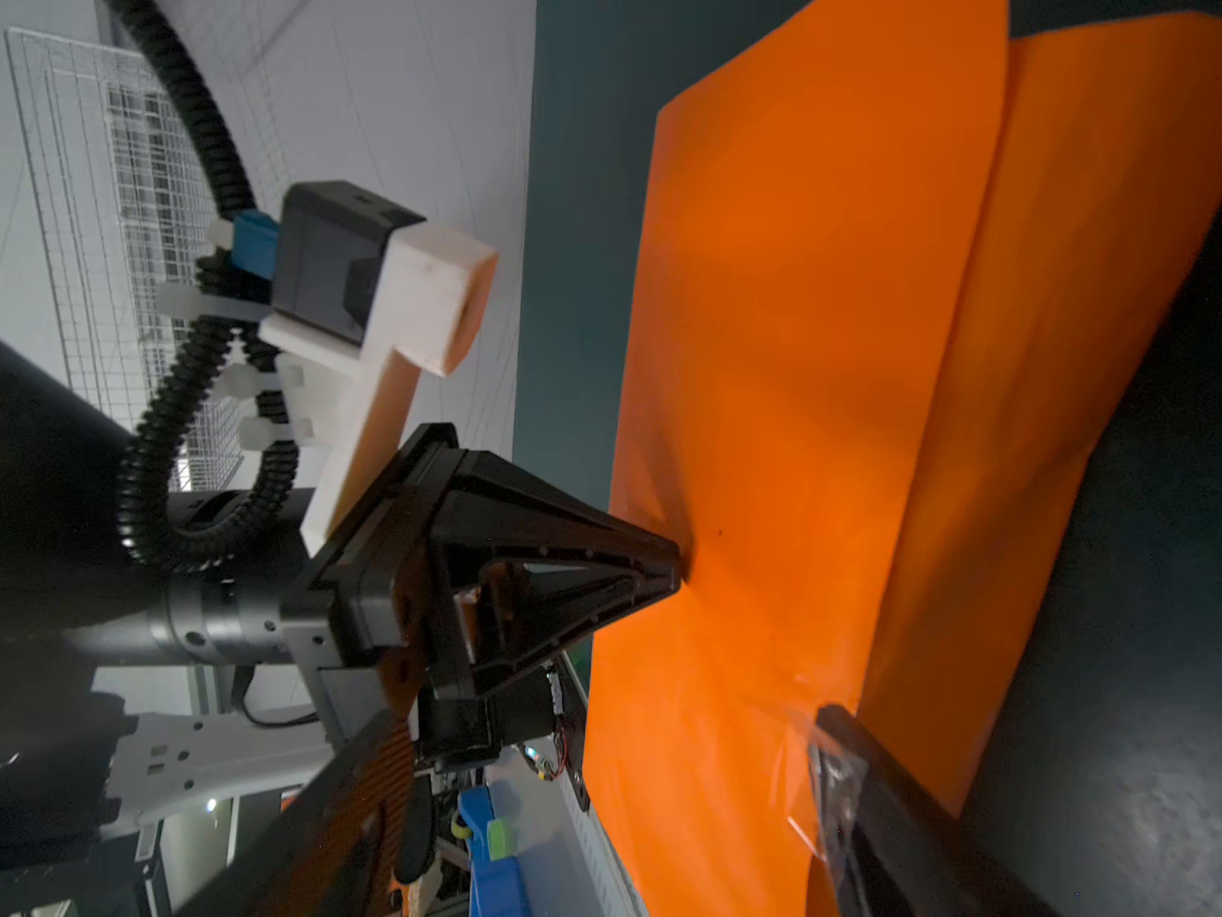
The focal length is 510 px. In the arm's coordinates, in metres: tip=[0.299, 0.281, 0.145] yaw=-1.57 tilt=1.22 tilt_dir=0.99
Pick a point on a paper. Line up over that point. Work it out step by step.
Paper: at (803, 318)
Going straight down, the gripper lands at: (868, 688)
Gap right in the image ≈ -0.006 m
Gap up in the image ≈ 0.085 m
Image right, in the arm's axes = (cos(yaw), sin(yaw)) = (cos(-1.57), sin(-1.57)) = (0.001, -1.000)
Image up, in the arm's axes = (-sin(yaw), cos(yaw)) = (1.000, 0.001)
Move = gap right × image right + gap up × image up = -0.006 × (0.001, -1.000) + 0.085 × (1.000, 0.001) = (0.085, 0.006) m
Goal = tip + move = (0.299, 0.281) + (0.085, 0.006) = (0.384, 0.287) m
Length of the move = √(0.085² + 0.006²) = 0.085 m
Lined up already (within 0.02 m)? 0.085 ≥ 0.02, so no
